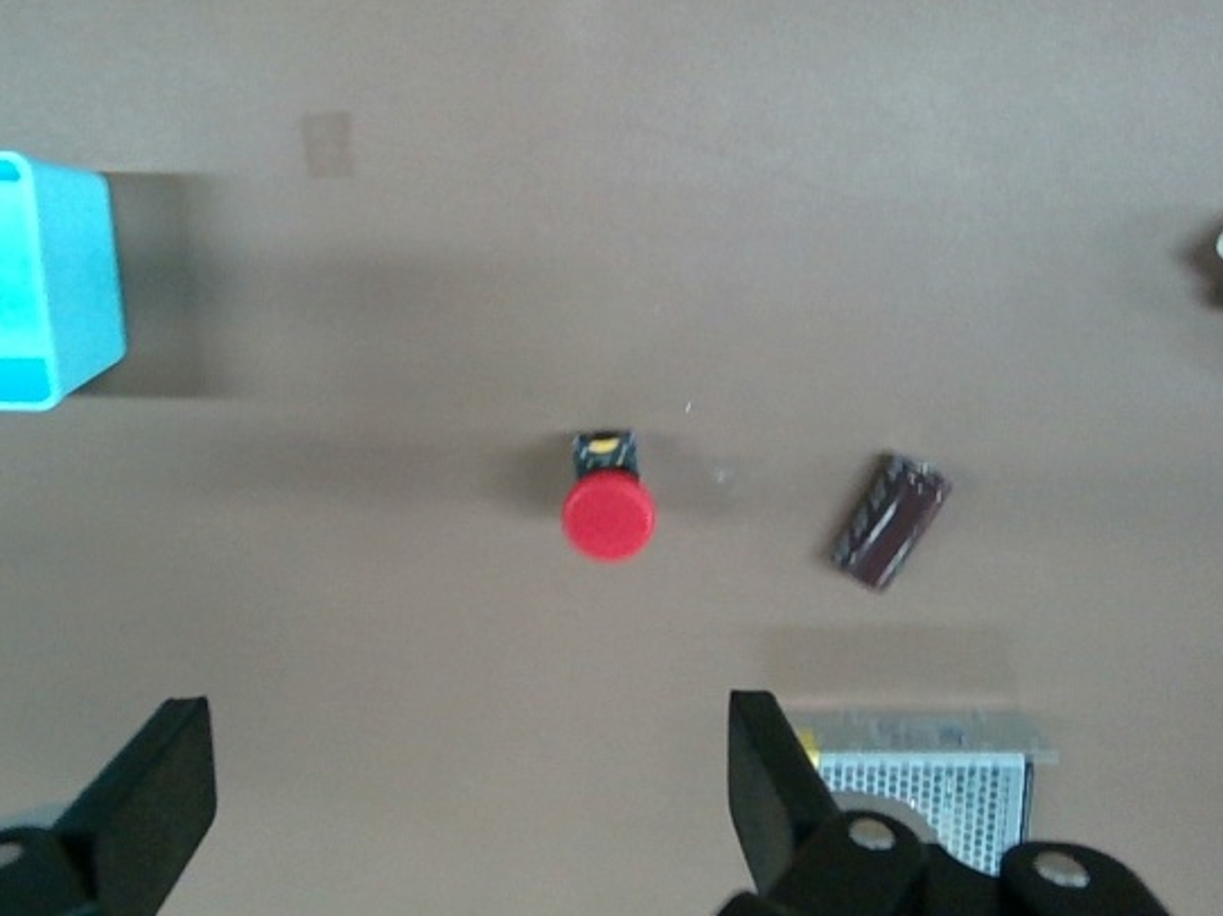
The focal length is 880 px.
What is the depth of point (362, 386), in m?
0.436
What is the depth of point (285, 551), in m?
0.460
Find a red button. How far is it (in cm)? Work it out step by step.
Location: (605, 508)
Edge pixels: (577, 547), (640, 483)
Size in the image = sqrt((640 - 577)^2 + (547 - 483)^2) = 90 px
Real size ≈ 3.8 cm
Depth = focal length * real size / size in the image = 880 * 3.8 / 90 = 37.2 cm
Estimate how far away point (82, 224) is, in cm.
39.7
